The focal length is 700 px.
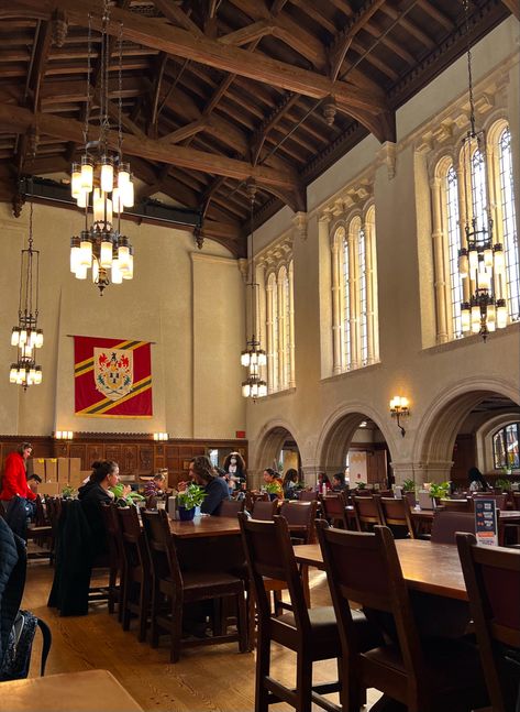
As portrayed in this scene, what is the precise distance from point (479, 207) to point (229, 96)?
5834 mm

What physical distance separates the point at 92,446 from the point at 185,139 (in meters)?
7.33

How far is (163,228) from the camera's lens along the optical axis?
18.1 m

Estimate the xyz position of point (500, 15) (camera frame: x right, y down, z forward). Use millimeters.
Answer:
(3549, -5007, 10289)

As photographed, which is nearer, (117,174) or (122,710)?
(122,710)

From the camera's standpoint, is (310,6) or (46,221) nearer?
(310,6)

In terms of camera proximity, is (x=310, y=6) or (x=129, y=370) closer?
(x=310, y=6)

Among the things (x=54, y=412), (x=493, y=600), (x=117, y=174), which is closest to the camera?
(x=493, y=600)

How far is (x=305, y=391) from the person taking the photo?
15734 millimetres

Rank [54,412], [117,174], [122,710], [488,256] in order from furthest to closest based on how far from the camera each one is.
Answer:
[54,412]
[488,256]
[117,174]
[122,710]

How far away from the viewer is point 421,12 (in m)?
11.3

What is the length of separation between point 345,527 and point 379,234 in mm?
7022

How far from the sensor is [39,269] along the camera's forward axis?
54.2ft

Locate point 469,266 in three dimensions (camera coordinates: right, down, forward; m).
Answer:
(2.62, -1.11, 8.72)

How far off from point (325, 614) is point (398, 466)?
9.48 metres

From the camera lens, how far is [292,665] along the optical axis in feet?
13.3

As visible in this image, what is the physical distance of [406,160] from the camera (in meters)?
12.6

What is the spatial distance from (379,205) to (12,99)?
734 cm

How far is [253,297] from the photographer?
18500 mm

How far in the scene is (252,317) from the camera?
18594 millimetres

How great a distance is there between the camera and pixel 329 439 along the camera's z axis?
48.5ft

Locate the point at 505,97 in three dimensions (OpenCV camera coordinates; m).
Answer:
(3.75, -3.96, 10.69)

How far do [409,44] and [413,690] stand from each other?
12.0 metres
